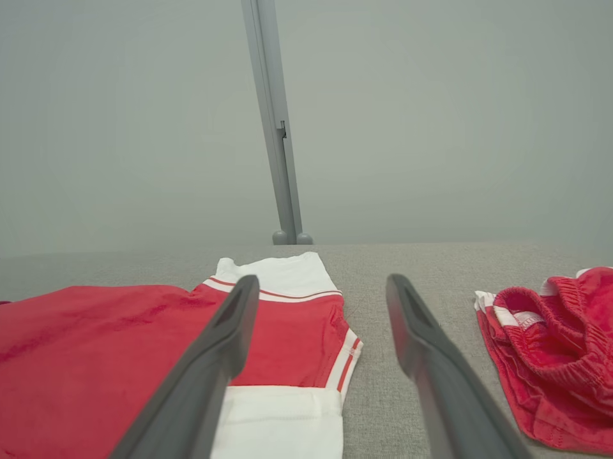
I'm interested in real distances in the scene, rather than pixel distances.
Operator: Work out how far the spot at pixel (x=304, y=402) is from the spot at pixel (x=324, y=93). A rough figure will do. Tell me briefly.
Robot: About 59 centimeters, straight-line.
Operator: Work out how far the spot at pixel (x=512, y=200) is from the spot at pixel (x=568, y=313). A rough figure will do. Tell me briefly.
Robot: About 51 centimeters, straight-line.
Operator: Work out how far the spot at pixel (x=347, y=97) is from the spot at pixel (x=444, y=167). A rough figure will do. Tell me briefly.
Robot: About 25 centimeters, straight-line.
